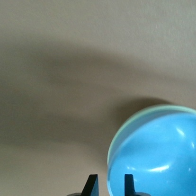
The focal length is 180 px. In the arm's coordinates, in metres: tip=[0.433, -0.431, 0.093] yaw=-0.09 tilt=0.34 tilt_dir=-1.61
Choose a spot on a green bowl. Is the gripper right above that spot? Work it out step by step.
Green bowl: pixel (120, 134)
Going straight down, the gripper lands at: (111, 167)
Error right in the picture ≈ 0.010 m
Error up in the picture ≈ 0.018 m
Picture right, in the arm's axes = (cos(yaw), sin(yaw)) = (cos(-0.09), sin(-0.09)) = (0.996, -0.090)
Picture up, in the arm's axes = (-sin(yaw), cos(yaw)) = (0.090, 0.996)
Move = error right × picture right + error up × picture up = 0.010 × (0.996, -0.090) + 0.018 × (0.090, 0.996) = (0.012, 0.017) m
Target = tip + move = (0.433, -0.431) + (0.012, 0.017) = (0.445, -0.414) m
Distance to move = √(0.012² + 0.017²) = 0.021 m
Lined up (within 0.02 m)? 0.021 ≥ 0.02, so no
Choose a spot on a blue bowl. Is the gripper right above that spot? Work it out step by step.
Blue bowl: pixel (168, 159)
Going straight down, the gripper lands at: (111, 167)
Error right in the picture ≈ 0.076 m
Error up in the picture ≈ -0.036 m (as if seen from straight overhead; perspective puts the point's pixel above the landing spot)
Picture right, in the arm's axes = (cos(yaw), sin(yaw)) = (cos(-0.09), sin(-0.09)) = (0.996, -0.090)
Picture up, in the arm's axes = (-sin(yaw), cos(yaw)) = (0.090, 0.996)
Move = error right × picture right + error up × picture up = 0.076 × (0.996, -0.090) + (-0.036) × (0.090, 0.996) = (0.072, -0.043) m
Target = tip + move = (0.433, -0.431) + (0.072, -0.043) = (0.505, -0.474) m
Distance to move = √(0.072² + (-0.043)²) = 0.084 m
Lined up (within 0.02 m)? 0.084 ≥ 0.02, so no
